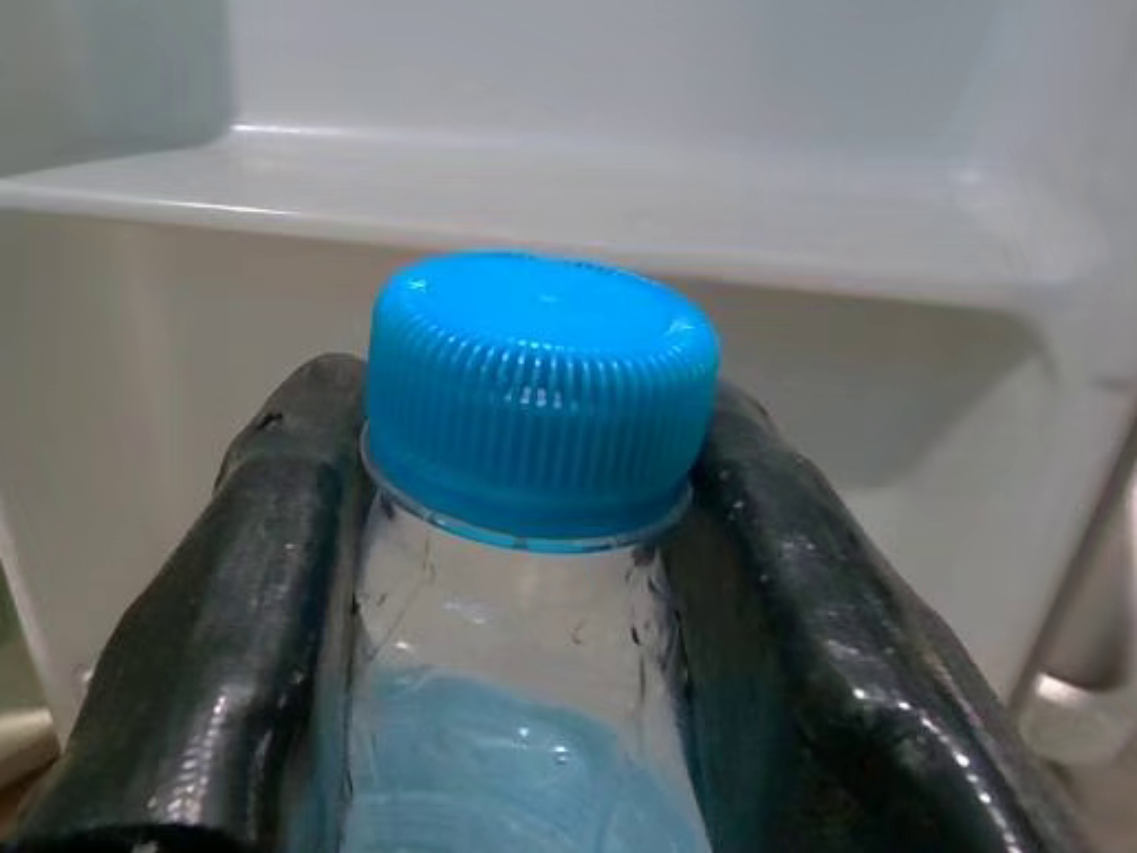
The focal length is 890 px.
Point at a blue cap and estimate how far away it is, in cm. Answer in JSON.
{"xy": [540, 391], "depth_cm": 6.4}
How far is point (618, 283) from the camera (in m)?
0.08
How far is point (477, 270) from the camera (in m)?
0.08
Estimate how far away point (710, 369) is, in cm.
7.1
